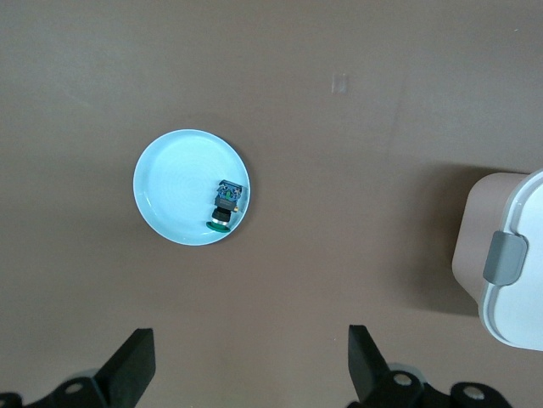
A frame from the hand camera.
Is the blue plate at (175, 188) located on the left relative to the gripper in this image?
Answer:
Yes.
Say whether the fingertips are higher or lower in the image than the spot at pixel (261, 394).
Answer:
Higher.
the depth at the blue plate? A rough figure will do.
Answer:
53 centimeters.
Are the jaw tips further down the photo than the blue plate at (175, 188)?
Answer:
Yes.
